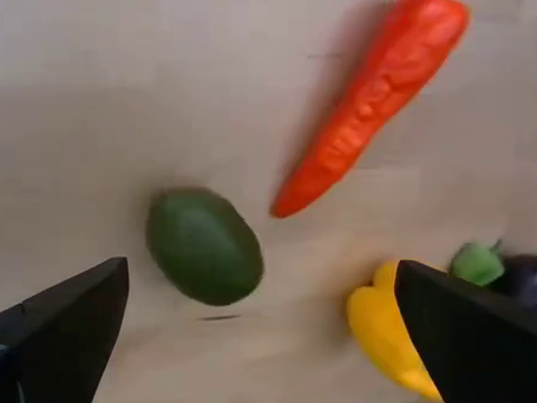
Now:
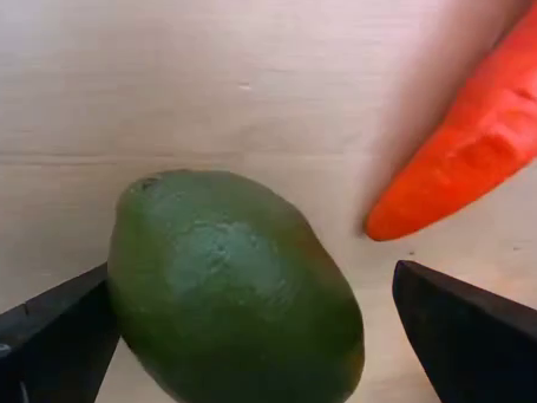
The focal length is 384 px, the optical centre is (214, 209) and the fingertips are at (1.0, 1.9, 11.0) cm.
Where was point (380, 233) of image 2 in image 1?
[279, 214]
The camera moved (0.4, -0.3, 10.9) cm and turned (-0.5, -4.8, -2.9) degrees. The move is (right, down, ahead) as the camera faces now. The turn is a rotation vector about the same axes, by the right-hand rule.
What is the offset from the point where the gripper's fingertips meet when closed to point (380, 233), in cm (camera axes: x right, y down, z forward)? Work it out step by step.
Same point in image 1: (279, 214)
Lens distortion: small
Without the rotation = (279, 214) rotated by (0.5, 4.8, 2.9) degrees = (312, 215)
Disparity in x = 312 - 380 = -68 px
Pixels from centre = 312 - 214 = 98 px
Depth = (focal length * move right - pixels from centre * move ahead) / disparity = (384 * 0.4 - 98 * 10.9) / (-68) = (153.6 - 1068.2) / (-68) = -914.6 / (-68) = 13.5 cm
Right of the camera = (x - centre x) * depth / focal length = (380 - 214) * 13.5 / 384 = 5.8 cm
Down from the camera = (y - centre y) * depth / focal length = (233 - 209) * 13.5 / 384 = 0.8 cm
Offset = (right, down, depth) - fingertips = (5.8, 0.8, 13.5) - (1.0, 1.9, 11.0) = (4.8, -1.1, 2.5) cm
Between the fingers? no
